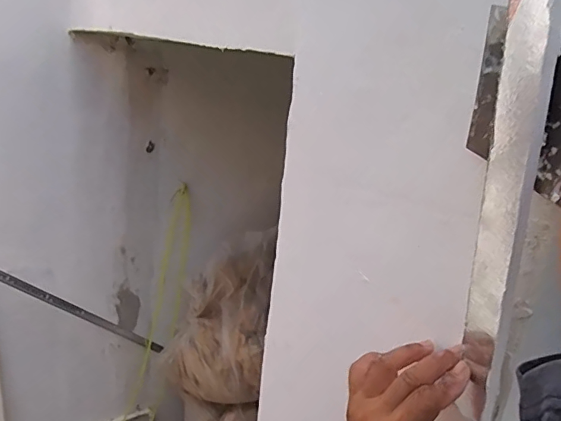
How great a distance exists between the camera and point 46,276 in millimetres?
1939

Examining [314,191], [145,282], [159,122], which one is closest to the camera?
[314,191]

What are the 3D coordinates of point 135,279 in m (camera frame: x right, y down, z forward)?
(-0.681, 0.326, 2.192)

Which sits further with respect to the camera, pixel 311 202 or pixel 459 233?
pixel 311 202

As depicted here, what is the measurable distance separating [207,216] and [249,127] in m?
0.46

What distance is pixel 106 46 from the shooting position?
5.821 feet

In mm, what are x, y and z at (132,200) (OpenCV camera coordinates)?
(-668, -45, 2108)

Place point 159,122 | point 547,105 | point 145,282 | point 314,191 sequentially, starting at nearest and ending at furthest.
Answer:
point 547,105 → point 314,191 → point 159,122 → point 145,282

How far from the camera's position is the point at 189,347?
2063mm

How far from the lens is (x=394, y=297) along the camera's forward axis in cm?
44.4

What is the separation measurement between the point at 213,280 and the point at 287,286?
1513mm

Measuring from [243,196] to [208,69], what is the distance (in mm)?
575

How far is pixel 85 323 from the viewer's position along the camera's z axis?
2140 mm

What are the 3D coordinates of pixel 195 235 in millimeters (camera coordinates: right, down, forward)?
(-397, 118, 2178)

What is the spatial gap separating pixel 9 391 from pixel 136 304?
0.68 metres

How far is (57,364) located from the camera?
2.17 meters

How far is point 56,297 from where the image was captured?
6.609 feet

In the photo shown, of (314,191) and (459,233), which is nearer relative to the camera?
(459,233)

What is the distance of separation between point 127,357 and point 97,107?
1.20 meters

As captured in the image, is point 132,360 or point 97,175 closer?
point 97,175

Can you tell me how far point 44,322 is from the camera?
2.04 m

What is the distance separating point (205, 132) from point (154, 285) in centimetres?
77.0

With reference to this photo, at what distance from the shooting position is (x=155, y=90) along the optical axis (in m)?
1.94
